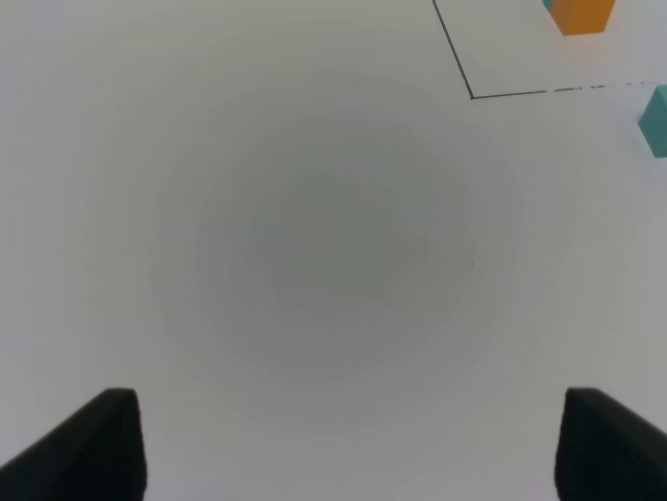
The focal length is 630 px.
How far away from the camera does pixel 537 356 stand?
389 millimetres

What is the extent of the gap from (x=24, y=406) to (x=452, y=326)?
256mm

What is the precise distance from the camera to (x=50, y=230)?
1.444 feet

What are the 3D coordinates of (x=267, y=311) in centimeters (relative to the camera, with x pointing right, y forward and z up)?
(-4.6, 40.3, -3.6)

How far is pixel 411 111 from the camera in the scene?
1.726ft

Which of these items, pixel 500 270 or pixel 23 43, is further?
pixel 23 43

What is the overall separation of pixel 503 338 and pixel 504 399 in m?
0.04

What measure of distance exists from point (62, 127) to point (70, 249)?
0.13 m

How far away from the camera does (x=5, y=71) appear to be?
544 millimetres

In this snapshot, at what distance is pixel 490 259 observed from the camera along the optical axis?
434 millimetres

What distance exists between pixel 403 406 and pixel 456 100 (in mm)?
282

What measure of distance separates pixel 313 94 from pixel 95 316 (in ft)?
0.84

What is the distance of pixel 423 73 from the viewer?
21.91 inches

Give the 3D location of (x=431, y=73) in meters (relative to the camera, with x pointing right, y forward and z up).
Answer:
(0.081, 0.557, 0.158)

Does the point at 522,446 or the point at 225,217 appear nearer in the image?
the point at 522,446

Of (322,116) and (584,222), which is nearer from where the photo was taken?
(584,222)

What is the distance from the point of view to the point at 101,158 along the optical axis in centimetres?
48.3

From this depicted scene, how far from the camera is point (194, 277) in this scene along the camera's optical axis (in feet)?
1.37

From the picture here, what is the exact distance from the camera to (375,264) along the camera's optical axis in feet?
1.41

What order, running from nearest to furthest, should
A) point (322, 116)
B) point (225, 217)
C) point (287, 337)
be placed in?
point (287, 337) < point (225, 217) < point (322, 116)

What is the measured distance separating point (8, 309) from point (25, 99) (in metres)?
0.21

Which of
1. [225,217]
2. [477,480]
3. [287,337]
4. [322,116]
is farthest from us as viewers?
[322,116]

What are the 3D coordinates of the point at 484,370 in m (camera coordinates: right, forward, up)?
(0.087, 0.382, -0.070)
